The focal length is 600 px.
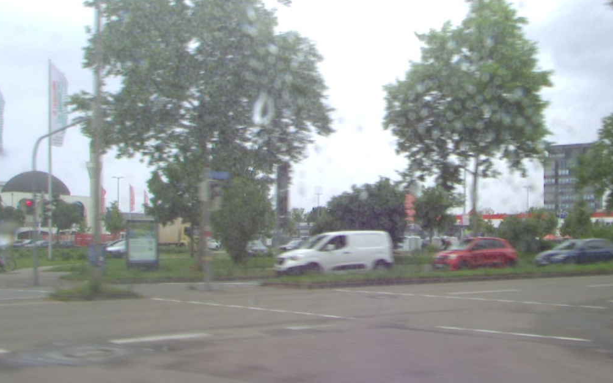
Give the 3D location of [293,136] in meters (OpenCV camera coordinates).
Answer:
(-0.57, -2.49, 29.22)

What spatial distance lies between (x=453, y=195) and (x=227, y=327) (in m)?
27.3

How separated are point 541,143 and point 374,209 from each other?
10701mm

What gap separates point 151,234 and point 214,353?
20364 mm

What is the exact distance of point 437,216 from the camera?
65.2 metres

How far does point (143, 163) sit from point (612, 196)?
28778 millimetres

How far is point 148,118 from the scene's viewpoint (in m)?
26.3

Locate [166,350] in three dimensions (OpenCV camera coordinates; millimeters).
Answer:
(-1965, 2182, 8590)

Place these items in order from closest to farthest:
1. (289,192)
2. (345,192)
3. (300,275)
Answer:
(300,275) < (289,192) < (345,192)

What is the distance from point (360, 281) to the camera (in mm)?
18776

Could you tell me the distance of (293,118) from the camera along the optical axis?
90.0 feet

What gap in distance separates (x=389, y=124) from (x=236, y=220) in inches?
415

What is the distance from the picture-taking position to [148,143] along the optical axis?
2991 centimetres

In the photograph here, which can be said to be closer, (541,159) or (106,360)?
(106,360)

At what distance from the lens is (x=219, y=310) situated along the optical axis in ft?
44.0

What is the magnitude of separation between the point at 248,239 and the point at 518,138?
16222 mm

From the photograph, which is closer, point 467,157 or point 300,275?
point 300,275

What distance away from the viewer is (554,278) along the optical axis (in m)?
21.2

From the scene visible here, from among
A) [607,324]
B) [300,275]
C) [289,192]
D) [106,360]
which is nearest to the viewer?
[106,360]

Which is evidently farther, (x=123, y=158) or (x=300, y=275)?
(x=123, y=158)

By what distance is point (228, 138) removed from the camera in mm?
28155

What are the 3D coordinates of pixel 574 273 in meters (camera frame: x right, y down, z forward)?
(10.31, 3.01, 22.05)

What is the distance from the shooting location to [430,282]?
1964cm
